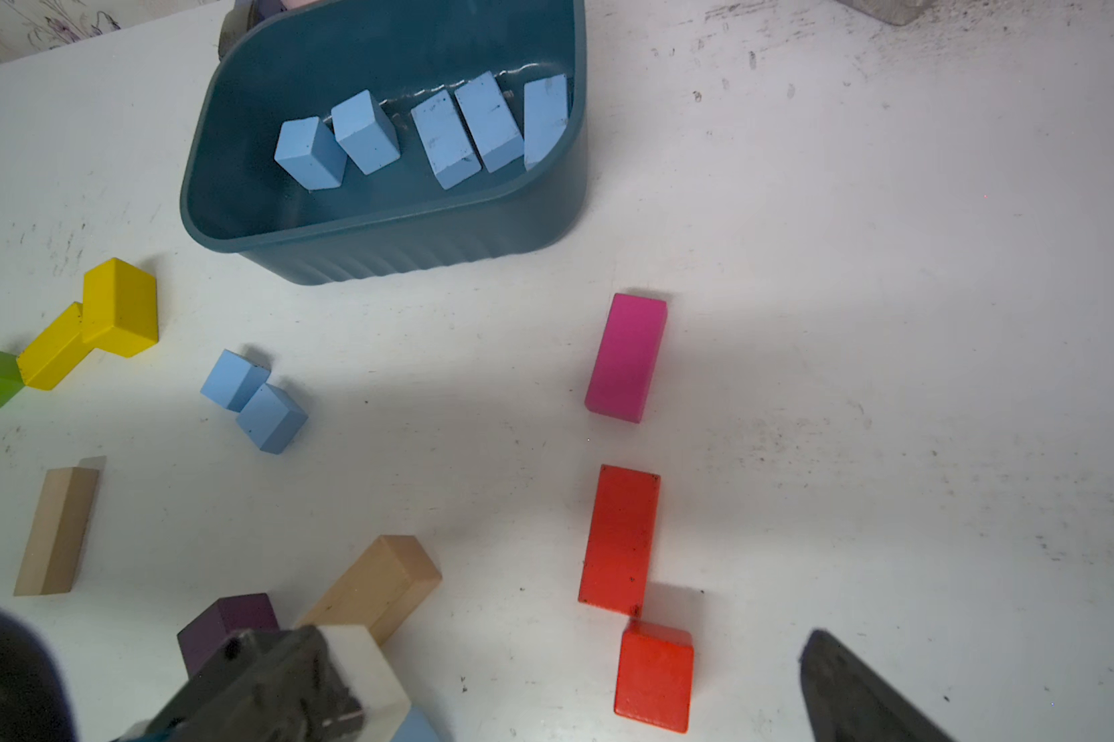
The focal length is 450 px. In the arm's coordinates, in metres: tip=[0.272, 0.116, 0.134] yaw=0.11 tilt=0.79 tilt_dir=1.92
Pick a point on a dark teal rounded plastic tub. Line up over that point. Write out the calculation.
Dark teal rounded plastic tub: pixel (399, 48)
Going straight down, the gripper lands at: (623, 601)
Gap right in the picture ≈ -0.142 m
Gap up in the picture ≈ 0.324 m
Picture right, in the arm's axes = (cos(yaw), sin(yaw)) = (cos(0.11), sin(0.11)) = (0.994, 0.110)
Picture up, in the arm's axes = (-sin(yaw), cos(yaw)) = (-0.110, 0.994)
Move = gap right × picture right + gap up × picture up = -0.142 × (0.994, 0.110) + 0.324 × (-0.110, 0.994) = (-0.177, 0.306) m
New position = tip + move = (0.272, 0.116) + (-0.177, 0.306) = (0.095, 0.422) m
Length of the move = √((-0.177)² + 0.306²) = 0.354 m
Lined up already (within 0.02 m)? 0.354 ≥ 0.02, so no
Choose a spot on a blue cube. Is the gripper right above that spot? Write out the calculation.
Blue cube: pixel (493, 126)
Going straight down, the gripper lands at: (623, 601)
Gap right in the picture ≈ -0.077 m
Gap up in the picture ≈ 0.263 m
Picture right, in the arm's axes = (cos(yaw), sin(yaw)) = (cos(0.11), sin(0.11)) = (0.994, 0.110)
Picture up, in the arm's axes = (-sin(yaw), cos(yaw)) = (-0.110, 0.994)
Move = gap right × picture right + gap up × picture up = -0.077 × (0.994, 0.110) + 0.263 × (-0.110, 0.994) = (-0.105, 0.253) m
New position = tip + move = (0.272, 0.116) + (-0.105, 0.253) = (0.167, 0.369) m
Length of the move = √((-0.105)² + 0.253²) = 0.274 m
Lined up (within 0.02 m)? 0.274 ≥ 0.02, so no
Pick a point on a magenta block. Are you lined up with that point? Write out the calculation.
Magenta block: pixel (636, 319)
Going straight down, the gripper lands at: (623, 601)
Gap right in the picture ≈ 0.010 m
Gap up in the picture ≈ 0.128 m
Picture right, in the arm's axes = (cos(yaw), sin(yaw)) = (cos(0.11), sin(0.11)) = (0.994, 0.110)
Picture up, in the arm's axes = (-sin(yaw), cos(yaw)) = (-0.110, 0.994)
Move = gap right × picture right + gap up × picture up = 0.010 × (0.994, 0.110) + 0.128 × (-0.110, 0.994) = (-0.004, 0.128) m
New position = tip + move = (0.272, 0.116) + (-0.004, 0.128) = (0.268, 0.244) m
Length of the move = √((-0.004)² + 0.128²) = 0.128 m
Lined up (within 0.02 m)? 0.128 ≥ 0.02, so no
